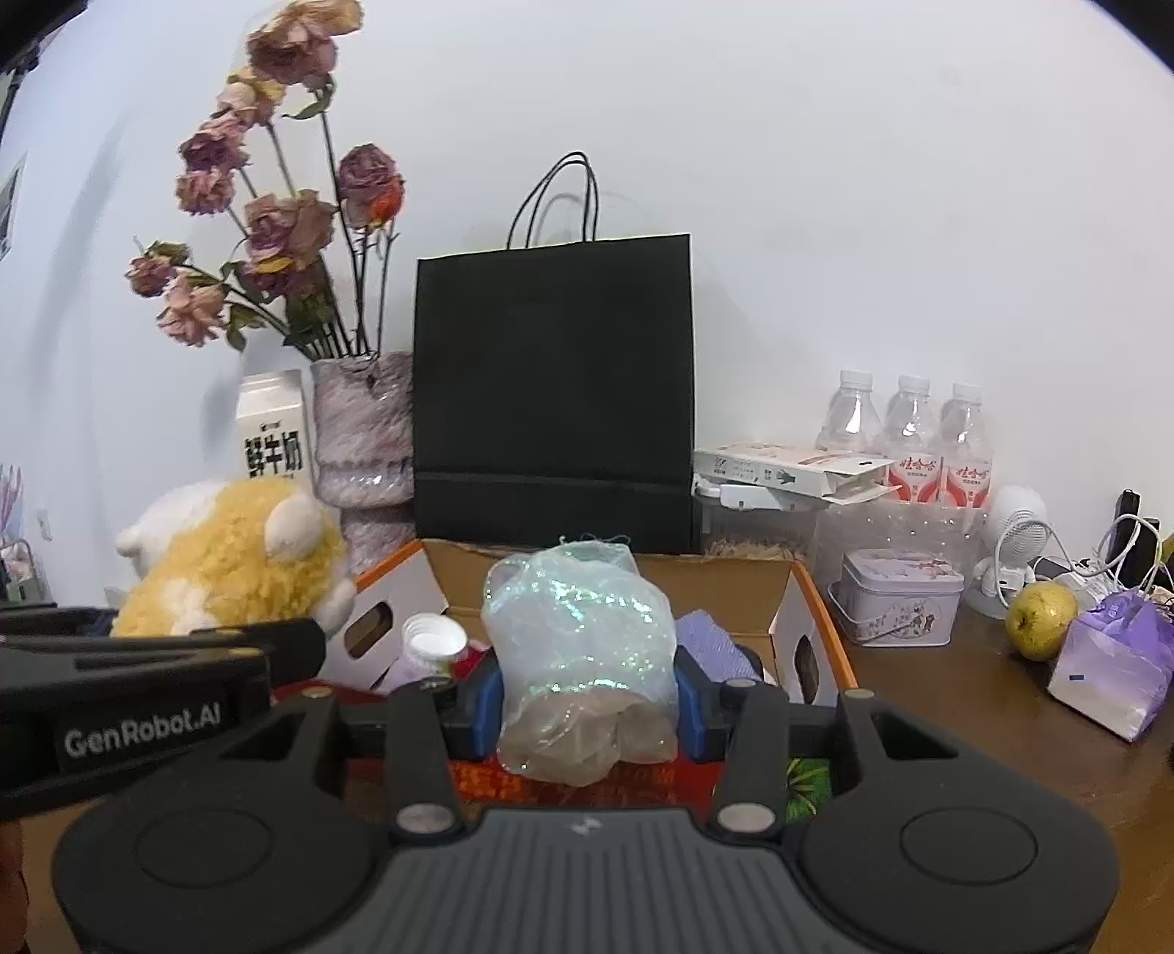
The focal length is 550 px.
Identify the one closer to the camera: the open cardboard box or the iridescent plastic bag. Tell me briefly.
That would be the iridescent plastic bag.
Please work out how wide the iridescent plastic bag is. Tell me briefly.
4.0 cm wide.
